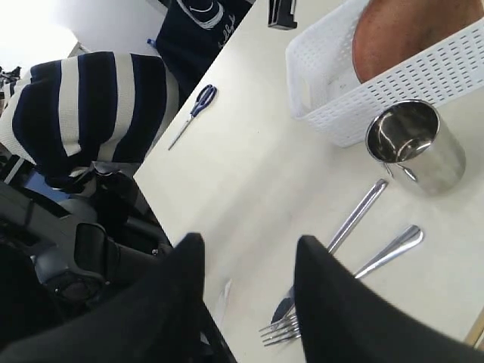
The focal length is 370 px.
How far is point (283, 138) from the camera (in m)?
0.576
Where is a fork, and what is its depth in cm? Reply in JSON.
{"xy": [283, 330], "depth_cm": 42.0}
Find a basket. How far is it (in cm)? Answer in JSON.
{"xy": [353, 102], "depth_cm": 41.0}
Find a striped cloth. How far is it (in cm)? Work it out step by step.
Position in the image: (101, 106)
Edges: (78, 57), (99, 160)
Span in pixels = sqrt((99 - 78)^2 + (160 - 57)^2) = 105 px
Actual span: about 35.0 cm
Depth = focal length * actual span / span in pixels = 370 * 35.0 / 105 = 123.3 cm
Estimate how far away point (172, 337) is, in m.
0.074
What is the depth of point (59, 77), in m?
1.150
